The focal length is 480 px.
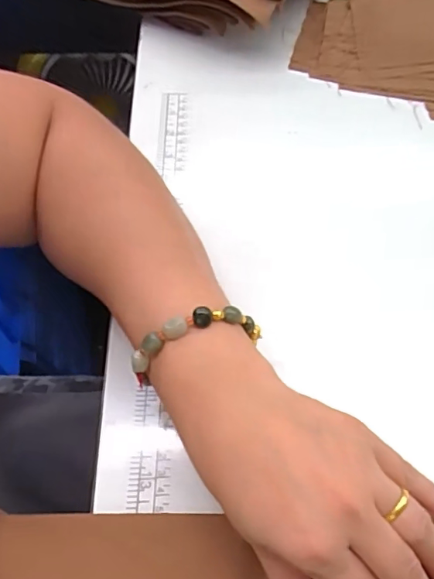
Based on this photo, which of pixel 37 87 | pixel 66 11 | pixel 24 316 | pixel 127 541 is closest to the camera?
pixel 127 541

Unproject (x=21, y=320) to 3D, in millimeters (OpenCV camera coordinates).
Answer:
(-287, 55, 767)

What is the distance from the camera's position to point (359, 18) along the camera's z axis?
0.48 metres

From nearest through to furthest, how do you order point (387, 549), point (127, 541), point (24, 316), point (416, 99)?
point (387, 549) < point (127, 541) < point (416, 99) < point (24, 316)

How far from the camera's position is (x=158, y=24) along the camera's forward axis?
497mm

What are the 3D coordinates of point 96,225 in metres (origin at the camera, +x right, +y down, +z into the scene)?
(-0.064, -0.032, 0.284)

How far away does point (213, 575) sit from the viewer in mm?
233

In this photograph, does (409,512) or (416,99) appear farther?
(416,99)

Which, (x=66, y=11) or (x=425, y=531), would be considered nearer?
(x=425, y=531)

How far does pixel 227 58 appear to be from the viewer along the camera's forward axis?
0.47 m

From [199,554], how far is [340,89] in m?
0.40

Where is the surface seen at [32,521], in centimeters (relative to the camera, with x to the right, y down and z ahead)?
(-9.9, 12.8, 25.9)

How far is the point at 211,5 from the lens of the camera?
0.45m

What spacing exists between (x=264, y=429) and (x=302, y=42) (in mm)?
394

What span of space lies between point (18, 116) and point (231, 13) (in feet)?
0.76

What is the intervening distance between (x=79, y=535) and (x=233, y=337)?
0.14 meters

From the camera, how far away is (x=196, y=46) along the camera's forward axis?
0.48 meters

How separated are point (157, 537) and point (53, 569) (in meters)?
0.06

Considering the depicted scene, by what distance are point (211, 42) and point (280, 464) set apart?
0.41 m

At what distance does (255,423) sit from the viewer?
21.5cm

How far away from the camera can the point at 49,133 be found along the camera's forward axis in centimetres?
31.4

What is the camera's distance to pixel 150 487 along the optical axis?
0.27 m

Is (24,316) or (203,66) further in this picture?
(24,316)
